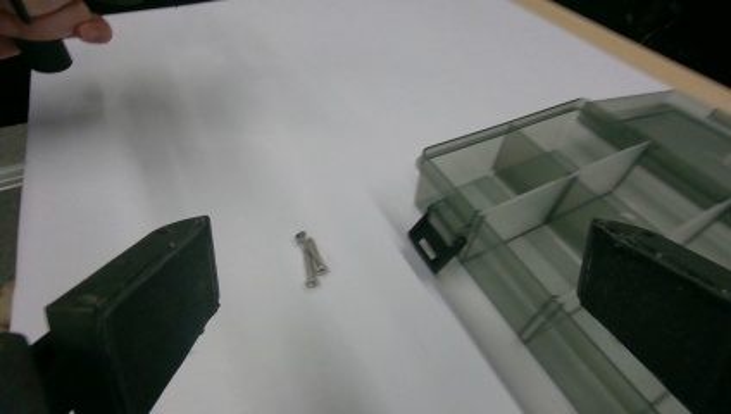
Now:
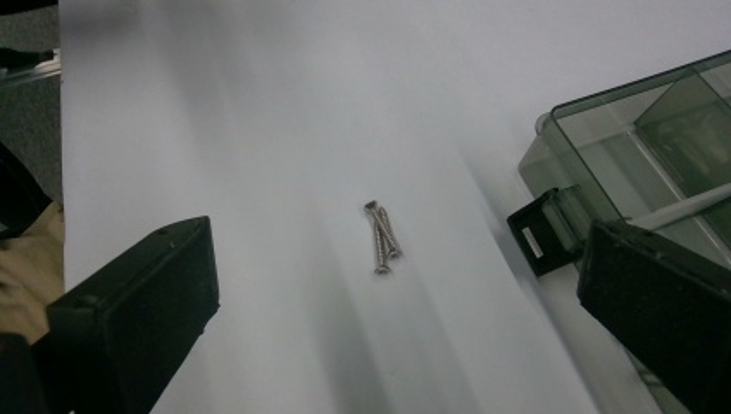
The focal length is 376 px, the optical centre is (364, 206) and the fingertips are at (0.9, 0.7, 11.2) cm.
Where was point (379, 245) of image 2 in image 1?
[309, 265]
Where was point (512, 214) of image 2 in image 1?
[410, 230]
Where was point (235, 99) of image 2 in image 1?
[184, 165]
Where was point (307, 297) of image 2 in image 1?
[248, 311]
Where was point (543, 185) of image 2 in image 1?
[428, 204]
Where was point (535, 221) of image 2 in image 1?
[427, 232]
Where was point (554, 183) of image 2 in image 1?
[433, 200]
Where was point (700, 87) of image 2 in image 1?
[527, 140]
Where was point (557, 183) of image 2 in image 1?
[435, 199]
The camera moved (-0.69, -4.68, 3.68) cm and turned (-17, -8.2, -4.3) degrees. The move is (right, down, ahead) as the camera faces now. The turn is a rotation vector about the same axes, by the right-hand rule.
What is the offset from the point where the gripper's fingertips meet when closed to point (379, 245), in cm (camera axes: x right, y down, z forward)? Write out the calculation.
Match in image 1: (309, 265)
Lens distortion: small
Without the rotation = (309, 265) rotated by (17, 8.2, 4.3) degrees = (364, 150)
Disparity in y = 150 - 245 = -95 px
Pixels from centre = 150 - 206 = -56 px
Depth = (focal length * move down - pixels from centre * move ahead) / disparity = (376 * (-4.68) - (-56) * 3.68) / (-95) = (-1759.68 - (-206.08)) / (-95) = -1553.6 / (-95) = 16.4 cm
Right of the camera = (x - centre x) * depth / focal length = (379 - 364) * 16.4 / 376 = 0.7 cm
Down from the camera = (y - centre y) * depth / focal length = (245 - 206) * 16.4 / 376 = 1.7 cm
Offset = (right, down, depth) - fingertips = (0.7, 1.7, 16.4) - (0.9, 0.7, 11.2) = (-0.2, 1.0, 5.2) cm
Would closing now pinch that exact spot? no
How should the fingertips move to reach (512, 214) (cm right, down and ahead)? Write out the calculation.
Match in image 1: (410, 230)
Lens distortion: small
Without the rotation = (410, 230) rotated by (17, 8.2, 4.3) degrees = (470, 122)
Disparity in y = 122 - 214 = -92 px
Pixels from centre = 122 - 206 = -84 px
Depth = (focal length * move down - pixels from centre * move ahead) / disparity = (376 * (-4.68) - (-84) * 3.68) / (-92) = (-1759.68 - (-309.12)) / (-92) = -1450.56 / (-92) = 15.8 cm
Right of the camera = (x - centre x) * depth / focal length = (512 - 364) * 15.8 / 376 = 6.2 cm
Down from the camera = (y - centre y) * depth / focal length = (214 - 206) * 15.8 / 376 = 0.3 cm
Offset = (right, down, depth) - fingertips = (6.2, 0.3, 15.8) - (0.9, 0.7, 11.2) = (5.3, -0.4, 4.6) cm
Would closing now pinch that exact spot? no
